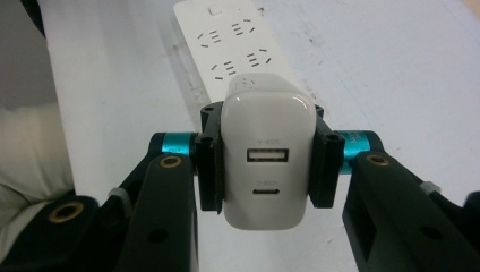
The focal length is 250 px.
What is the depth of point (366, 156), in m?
0.075
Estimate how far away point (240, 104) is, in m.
0.082
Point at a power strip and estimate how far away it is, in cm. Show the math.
Location: (233, 48)
Endpoints: (196, 63), (269, 33)
Span in the image = sqrt((269 - 196)^2 + (63 - 33)^2) = 79 px
Actual span: about 8.5 cm
Distance = focal length * actual span / span in the image = 250 * 8.5 / 79 = 26.9 cm
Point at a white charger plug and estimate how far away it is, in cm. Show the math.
Location: (268, 112)
Endpoints: (223, 151), (310, 151)
Span in the image = 310 - 223 = 87 px
Actual span: about 3.0 cm
Distance = focal length * actual span / span in the image = 250 * 3.0 / 87 = 8.6 cm
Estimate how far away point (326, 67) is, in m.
0.283
